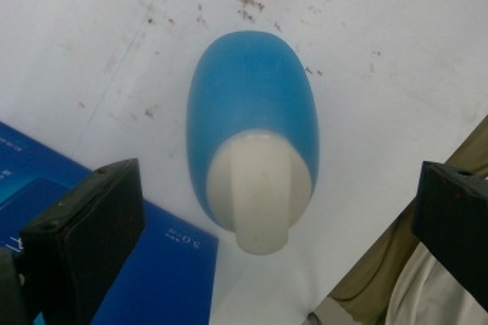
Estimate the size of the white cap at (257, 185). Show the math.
Physical span ≈ 3.2 cm
Opposite edges: (232, 230), (284, 139)
Span in the image = √((284 - 232)² + (230 - 139)²) = 105 px
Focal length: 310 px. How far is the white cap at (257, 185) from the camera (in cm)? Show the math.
Depth = focal length · physical span / span in the image = 310 · 3.2 / 105 = 9.4 cm
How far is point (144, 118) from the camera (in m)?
0.280
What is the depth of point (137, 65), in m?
0.266
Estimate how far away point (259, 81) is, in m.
0.112
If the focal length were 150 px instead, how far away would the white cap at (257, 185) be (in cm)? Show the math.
Depth = focal length · physical span / span in the image = 150 · 3.2 / 105 = 4.6 cm
